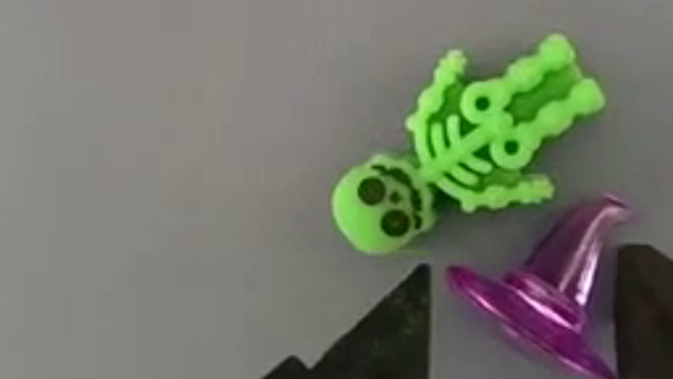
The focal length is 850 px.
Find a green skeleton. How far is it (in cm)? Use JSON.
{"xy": [479, 125], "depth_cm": 9.9}
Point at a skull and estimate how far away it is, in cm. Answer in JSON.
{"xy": [379, 198], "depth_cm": 10.0}
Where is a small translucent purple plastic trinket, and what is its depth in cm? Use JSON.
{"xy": [537, 301], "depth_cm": 10.4}
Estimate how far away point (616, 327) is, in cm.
9.8
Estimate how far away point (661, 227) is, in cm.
10.8
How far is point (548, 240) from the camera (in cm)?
10.8
